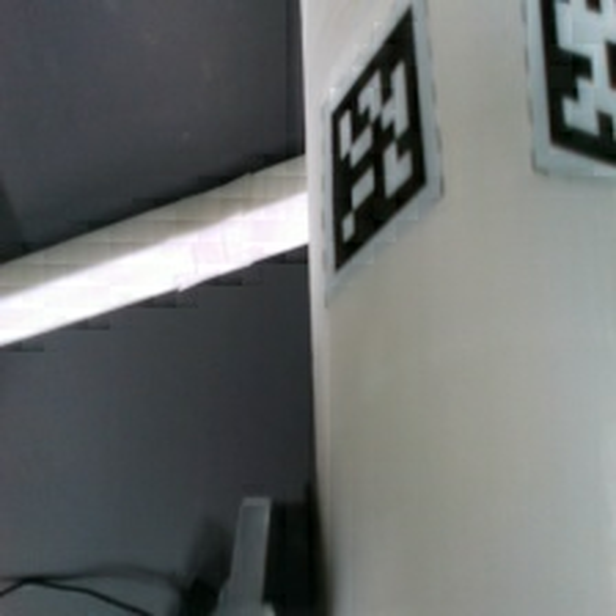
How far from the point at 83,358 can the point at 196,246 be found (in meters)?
0.142

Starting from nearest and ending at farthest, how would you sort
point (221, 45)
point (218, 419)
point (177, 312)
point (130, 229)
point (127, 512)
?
point (221, 45) → point (130, 229) → point (177, 312) → point (218, 419) → point (127, 512)

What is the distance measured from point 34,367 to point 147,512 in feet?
0.408

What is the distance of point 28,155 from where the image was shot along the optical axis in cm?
29.6

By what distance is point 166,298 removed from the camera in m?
0.332

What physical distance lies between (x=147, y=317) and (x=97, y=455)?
0.109m

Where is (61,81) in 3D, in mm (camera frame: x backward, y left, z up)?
(-278, 160, 80)

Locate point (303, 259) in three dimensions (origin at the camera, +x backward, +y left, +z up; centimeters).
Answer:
(-31.7, 0.6, 1.8)

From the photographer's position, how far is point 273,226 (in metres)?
0.272

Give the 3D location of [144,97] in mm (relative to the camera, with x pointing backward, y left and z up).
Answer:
(-280, 108, 74)

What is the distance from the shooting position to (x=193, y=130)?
0.286 metres

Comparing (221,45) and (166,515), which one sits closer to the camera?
(221,45)

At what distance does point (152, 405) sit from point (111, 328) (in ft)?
0.170

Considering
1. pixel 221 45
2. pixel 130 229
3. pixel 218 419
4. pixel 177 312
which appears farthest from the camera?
pixel 218 419

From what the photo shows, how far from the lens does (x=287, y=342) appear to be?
0.345 m

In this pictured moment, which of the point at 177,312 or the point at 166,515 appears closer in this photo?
the point at 177,312

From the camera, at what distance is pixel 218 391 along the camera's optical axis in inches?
14.34

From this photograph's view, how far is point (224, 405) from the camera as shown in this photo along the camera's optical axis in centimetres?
37.0

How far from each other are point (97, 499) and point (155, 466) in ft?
0.218

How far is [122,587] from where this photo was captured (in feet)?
1.503

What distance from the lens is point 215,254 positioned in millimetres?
280

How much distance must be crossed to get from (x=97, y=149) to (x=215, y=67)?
0.296 ft

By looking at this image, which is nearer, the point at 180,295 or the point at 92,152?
the point at 92,152
